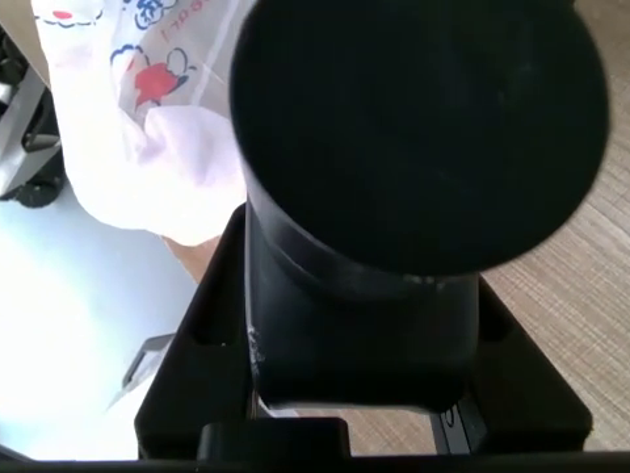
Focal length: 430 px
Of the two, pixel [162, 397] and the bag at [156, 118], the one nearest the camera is pixel [162, 397].
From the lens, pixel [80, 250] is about 56.5 inches away.
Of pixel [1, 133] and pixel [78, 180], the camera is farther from pixel [1, 133].
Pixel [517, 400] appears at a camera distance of 3.0 inches.
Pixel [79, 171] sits 11.1 inches from the camera.
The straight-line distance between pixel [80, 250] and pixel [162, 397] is 61.9 inches.
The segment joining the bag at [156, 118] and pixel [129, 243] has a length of 45.0 inches.
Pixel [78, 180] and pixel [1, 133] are 52.2 inches apart.
